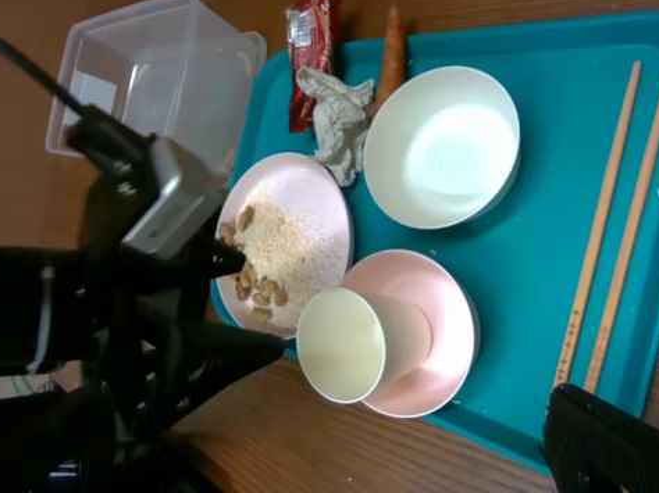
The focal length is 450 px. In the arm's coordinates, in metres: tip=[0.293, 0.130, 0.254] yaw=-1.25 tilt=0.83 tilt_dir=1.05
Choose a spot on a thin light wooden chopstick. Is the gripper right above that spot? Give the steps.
Thin light wooden chopstick: pixel (647, 168)
Where the gripper would land: (557, 341)
Error right in the image ≈ 0.059 m
Error up in the image ≈ 0.109 m
Image right, in the arm's axes = (cos(yaw), sin(yaw)) = (cos(-1.25), sin(-1.25)) = (0.315, -0.949)
Image up, in the arm's axes = (-sin(yaw), cos(yaw)) = (0.949, 0.315)
Move = error right * image right + error up * image up = 0.059 * (0.315, -0.949) + 0.109 * (0.949, 0.315) = (0.122, -0.022) m
New position = tip + move = (0.293, 0.130) + (0.122, -0.022) = (0.415, 0.108) m
Length of the move = sqrt(0.122^2 + (-0.022)^2) = 0.124 m
Lined up (within 0.02 m)? 0.124 >= 0.02, so no
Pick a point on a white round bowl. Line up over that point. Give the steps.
White round bowl: pixel (442, 136)
Where the gripper would land: (557, 341)
Error right in the image ≈ -0.070 m
Error up in the image ≈ 0.156 m
Image right, in the arm's axes = (cos(yaw), sin(yaw)) = (cos(-1.25), sin(-1.25)) = (0.315, -0.949)
Image up, in the arm's axes = (-sin(yaw), cos(yaw)) = (0.949, 0.315)
Move = error right * image right + error up * image up = -0.070 * (0.315, -0.949) + 0.156 * (0.949, 0.315) = (0.126, 0.116) m
New position = tip + move = (0.293, 0.130) + (0.126, 0.116) = (0.419, 0.246) m
Length of the move = sqrt(0.126^2 + 0.116^2) = 0.171 m
Lined up before the move (within 0.02 m)? 0.171 >= 0.02, so no
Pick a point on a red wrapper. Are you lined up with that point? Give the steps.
Red wrapper: pixel (310, 15)
Where the gripper would land: (557, 341)
Error right in the image ≈ -0.190 m
Error up in the image ≈ 0.299 m
Image right, in the arm's axes = (cos(yaw), sin(yaw)) = (cos(-1.25), sin(-1.25)) = (0.315, -0.949)
Image up, in the arm's axes = (-sin(yaw), cos(yaw)) = (0.949, 0.315)
Move = error right * image right + error up * image up = -0.190 * (0.315, -0.949) + 0.299 * (0.949, 0.315) = (0.224, 0.274) m
New position = tip + move = (0.293, 0.130) + (0.224, 0.274) = (0.517, 0.404) m
Length of the move = sqrt(0.224^2 + 0.274^2) = 0.354 m
Lined up (within 0.02 m)? 0.354 >= 0.02, so no
